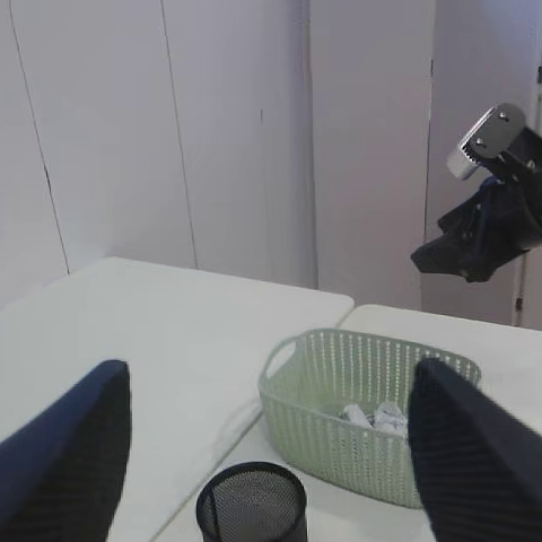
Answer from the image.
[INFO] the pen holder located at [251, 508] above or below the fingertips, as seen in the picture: below
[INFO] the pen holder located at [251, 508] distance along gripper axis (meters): 0.255
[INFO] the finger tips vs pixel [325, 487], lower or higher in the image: higher
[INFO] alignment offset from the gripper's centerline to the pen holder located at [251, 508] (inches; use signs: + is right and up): (-0.4, -11.5)
